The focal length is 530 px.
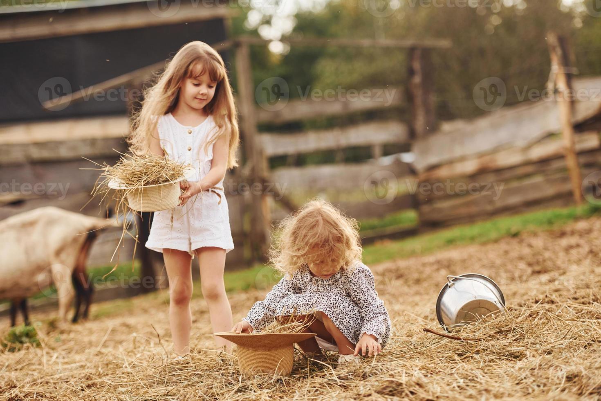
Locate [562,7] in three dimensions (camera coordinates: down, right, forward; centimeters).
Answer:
(-585, 792, 1611)

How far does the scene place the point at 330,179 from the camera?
8312 millimetres

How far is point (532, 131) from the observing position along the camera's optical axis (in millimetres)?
7711

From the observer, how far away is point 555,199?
770 centimetres

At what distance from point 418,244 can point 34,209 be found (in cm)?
512

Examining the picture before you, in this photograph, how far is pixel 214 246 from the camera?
3.12 m

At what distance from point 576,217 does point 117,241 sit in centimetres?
619

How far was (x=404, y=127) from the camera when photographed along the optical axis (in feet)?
28.1

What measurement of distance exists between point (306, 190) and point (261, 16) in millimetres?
19761

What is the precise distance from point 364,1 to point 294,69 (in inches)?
187

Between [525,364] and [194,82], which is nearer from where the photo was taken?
[525,364]

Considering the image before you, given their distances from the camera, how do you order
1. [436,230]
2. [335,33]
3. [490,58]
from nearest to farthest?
[436,230], [490,58], [335,33]

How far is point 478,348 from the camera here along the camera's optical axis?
2594 millimetres

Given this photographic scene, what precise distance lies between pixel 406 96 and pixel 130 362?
6.71 m

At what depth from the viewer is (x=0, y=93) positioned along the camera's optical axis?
9.95 metres

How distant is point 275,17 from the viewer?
26.7 meters

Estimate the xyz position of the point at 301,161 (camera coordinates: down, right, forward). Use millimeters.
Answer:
(-1535, 41, 21156)

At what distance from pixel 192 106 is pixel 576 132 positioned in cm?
638

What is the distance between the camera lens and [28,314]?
575 centimetres

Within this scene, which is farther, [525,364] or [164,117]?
[164,117]

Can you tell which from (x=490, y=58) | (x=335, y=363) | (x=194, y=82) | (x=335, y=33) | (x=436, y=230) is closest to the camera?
(x=335, y=363)

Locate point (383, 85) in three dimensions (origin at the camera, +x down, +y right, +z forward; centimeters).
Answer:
(-400, 290, 1856)

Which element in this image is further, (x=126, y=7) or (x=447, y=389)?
(x=126, y=7)
